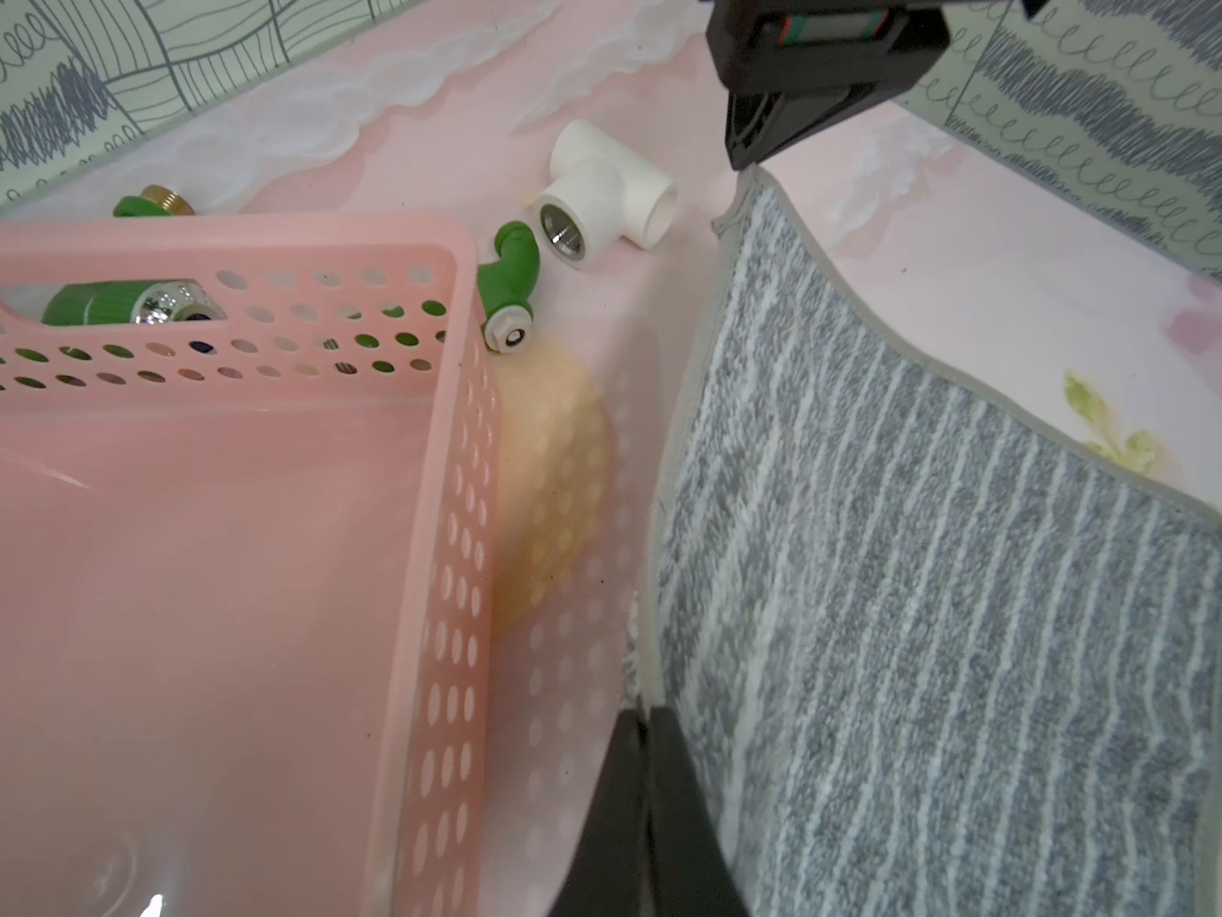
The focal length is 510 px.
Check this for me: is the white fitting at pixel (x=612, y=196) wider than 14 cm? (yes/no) no
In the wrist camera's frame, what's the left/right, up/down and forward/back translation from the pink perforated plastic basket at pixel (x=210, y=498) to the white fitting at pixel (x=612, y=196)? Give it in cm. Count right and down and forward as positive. (15.9, -12.9, 3.4)
